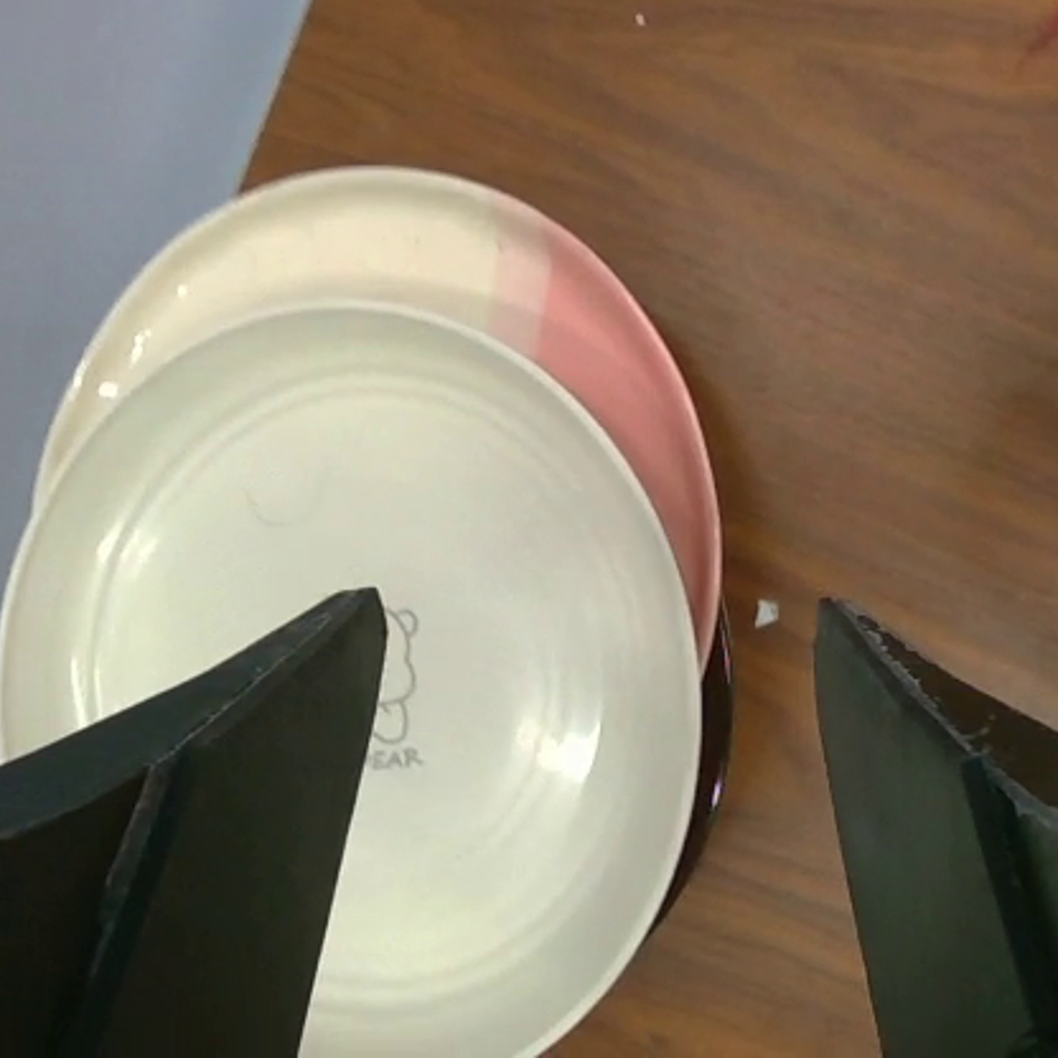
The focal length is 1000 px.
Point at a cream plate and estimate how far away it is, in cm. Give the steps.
Position in the image: (314, 453)
Edge pixels: (114, 410), (648, 930)
Size in the image = sqrt((648 - 114)^2 + (930 - 410)^2) = 745 px
Physical size ≈ 19.2 cm
Distance from the camera = focal length * physical size / size in the image = 1000 * 19.2 / 745 = 25.8 cm
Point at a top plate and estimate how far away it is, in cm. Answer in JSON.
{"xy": [425, 242], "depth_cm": 27.1}
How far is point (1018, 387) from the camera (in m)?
0.28
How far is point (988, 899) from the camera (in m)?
0.08
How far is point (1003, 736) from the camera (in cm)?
9.1
